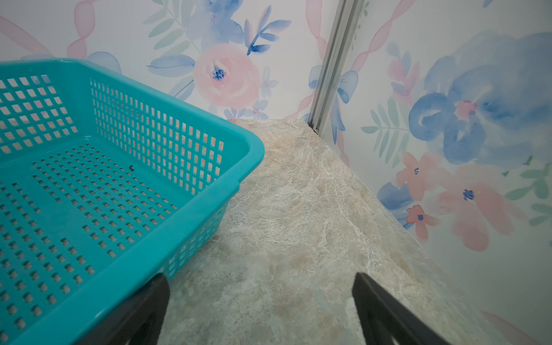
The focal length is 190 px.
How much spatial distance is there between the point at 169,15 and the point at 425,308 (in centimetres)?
52.8

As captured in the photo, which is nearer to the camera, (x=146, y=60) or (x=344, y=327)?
(x=344, y=327)

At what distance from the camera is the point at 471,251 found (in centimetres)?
23.7

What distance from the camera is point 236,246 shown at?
0.211 meters

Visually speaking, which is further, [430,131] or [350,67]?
[350,67]

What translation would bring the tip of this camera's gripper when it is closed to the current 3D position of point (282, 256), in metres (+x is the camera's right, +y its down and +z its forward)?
(0.019, 0.034, 0.113)

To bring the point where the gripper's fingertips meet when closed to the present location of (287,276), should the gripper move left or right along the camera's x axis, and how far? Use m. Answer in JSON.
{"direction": "right", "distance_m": 0.023}

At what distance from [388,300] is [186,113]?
0.693 feet

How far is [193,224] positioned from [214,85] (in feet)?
1.261

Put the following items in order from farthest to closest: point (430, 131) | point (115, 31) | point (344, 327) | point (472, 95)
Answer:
1. point (115, 31)
2. point (430, 131)
3. point (472, 95)
4. point (344, 327)

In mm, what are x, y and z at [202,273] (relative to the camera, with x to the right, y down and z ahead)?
(-59, 91, 187)

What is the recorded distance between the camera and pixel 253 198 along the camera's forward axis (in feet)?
0.870

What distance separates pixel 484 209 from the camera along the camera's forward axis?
225 mm

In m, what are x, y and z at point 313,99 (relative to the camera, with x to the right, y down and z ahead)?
(0.127, -0.178, 0.499)

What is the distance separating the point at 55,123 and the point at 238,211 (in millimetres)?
278

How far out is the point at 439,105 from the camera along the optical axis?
0.262 m

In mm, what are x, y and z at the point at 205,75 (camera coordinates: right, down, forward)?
(-123, -192, 410)

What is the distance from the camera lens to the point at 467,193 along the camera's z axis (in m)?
0.238

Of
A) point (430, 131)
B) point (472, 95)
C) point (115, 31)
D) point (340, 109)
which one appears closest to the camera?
point (472, 95)

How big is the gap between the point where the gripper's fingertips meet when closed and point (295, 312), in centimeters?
10.4

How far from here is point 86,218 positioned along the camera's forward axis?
0.212 m

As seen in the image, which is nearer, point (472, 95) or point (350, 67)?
point (472, 95)

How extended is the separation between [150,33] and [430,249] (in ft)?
1.853

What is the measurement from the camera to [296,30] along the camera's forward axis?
0.404 m

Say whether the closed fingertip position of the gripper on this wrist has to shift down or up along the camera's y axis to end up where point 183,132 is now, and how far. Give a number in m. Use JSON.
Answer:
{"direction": "up", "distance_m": 0.093}

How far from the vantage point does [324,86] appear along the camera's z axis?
46.0 centimetres

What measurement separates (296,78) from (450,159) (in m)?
0.329
